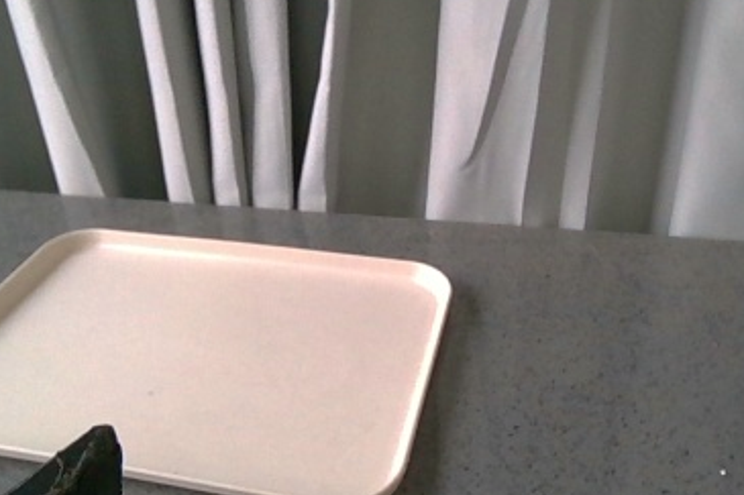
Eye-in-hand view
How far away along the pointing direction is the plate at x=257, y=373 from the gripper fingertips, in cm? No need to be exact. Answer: 32 cm.
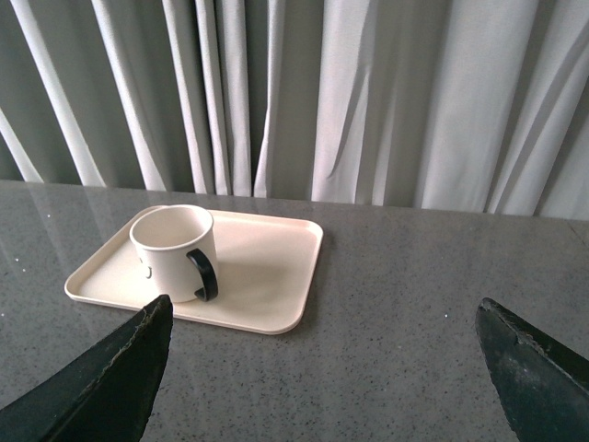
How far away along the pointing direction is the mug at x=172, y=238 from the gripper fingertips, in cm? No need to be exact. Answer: 31 cm.
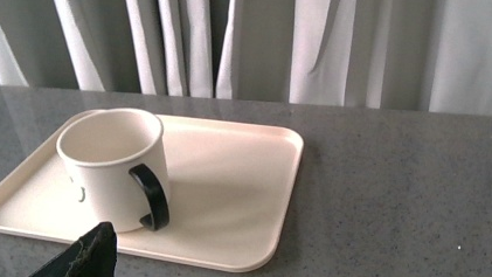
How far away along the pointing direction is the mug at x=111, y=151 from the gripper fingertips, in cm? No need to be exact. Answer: 31 cm.
